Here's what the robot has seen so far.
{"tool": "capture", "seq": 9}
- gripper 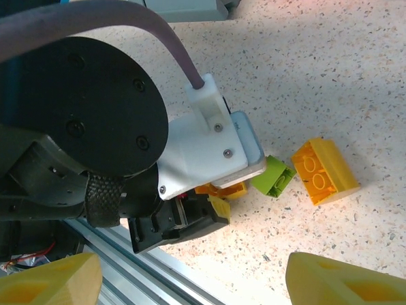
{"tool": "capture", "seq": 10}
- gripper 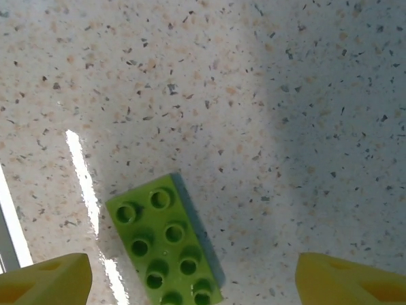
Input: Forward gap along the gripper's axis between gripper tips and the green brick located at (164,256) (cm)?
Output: In the pointing direction, the distance still to close between the jaws and the green brick located at (164,256) is 2.0 cm.
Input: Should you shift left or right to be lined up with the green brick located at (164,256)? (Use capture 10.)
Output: To grasp the green brick located at (164,256), the jaws have to slide left.
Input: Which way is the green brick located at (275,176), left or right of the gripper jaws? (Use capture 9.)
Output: For alignment with the green brick located at (275,176), the direction of travel is right.
